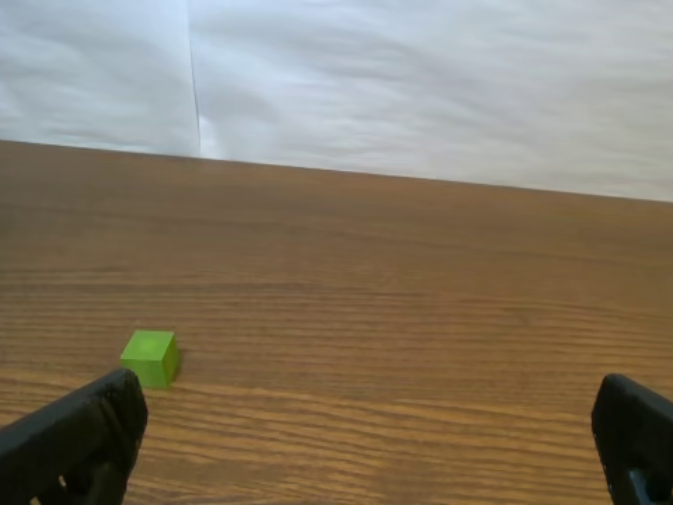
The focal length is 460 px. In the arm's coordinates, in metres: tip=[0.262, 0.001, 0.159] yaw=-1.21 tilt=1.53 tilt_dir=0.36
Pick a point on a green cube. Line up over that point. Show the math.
Green cube: pixel (149, 358)
Where the gripper would land: below the picture
Error right in the picture ≈ -0.133 m
Error up in the picture ≈ 0.149 m
Picture right, in the arm's axes = (cos(yaw), sin(yaw)) = (cos(-1.21), sin(-1.21)) = (0.353, -0.936)
Picture up, in the arm's axes = (-sin(yaw), cos(yaw)) = (0.936, 0.353)
Move = error right * picture right + error up * picture up = -0.133 * (0.353, -0.936) + 0.149 * (0.936, 0.353) = (0.093, 0.177) m
Target = tip + move = (0.262, 0.001) + (0.093, 0.177) = (0.355, 0.178) m
Distance to move = sqrt(0.093^2 + 0.177^2) = 0.200 m
Lined up to begin with (within 0.02 m)? 0.200 >= 0.02, so no
